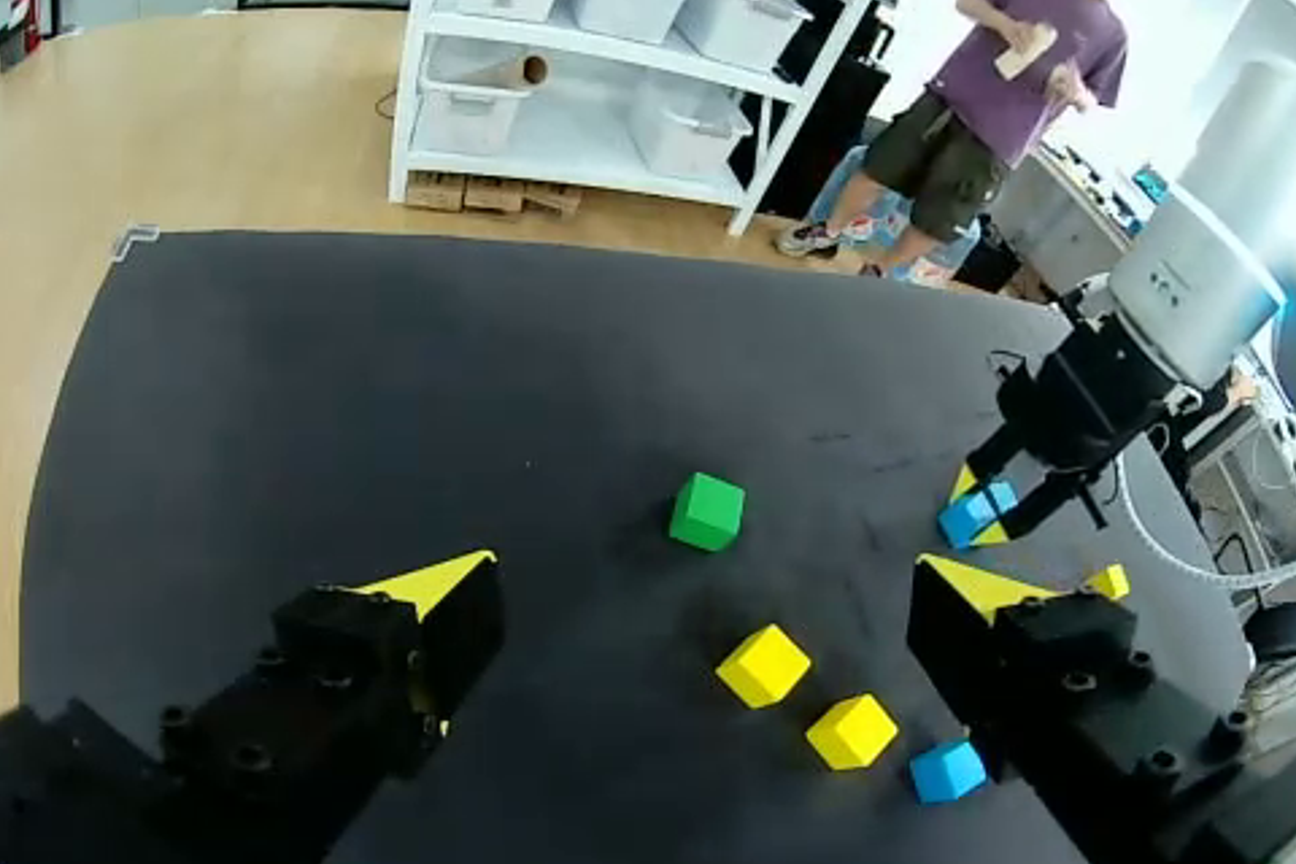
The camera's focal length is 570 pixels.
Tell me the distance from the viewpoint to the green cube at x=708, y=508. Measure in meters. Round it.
0.29 m.

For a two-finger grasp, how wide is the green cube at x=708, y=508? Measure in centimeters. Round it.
4 cm.

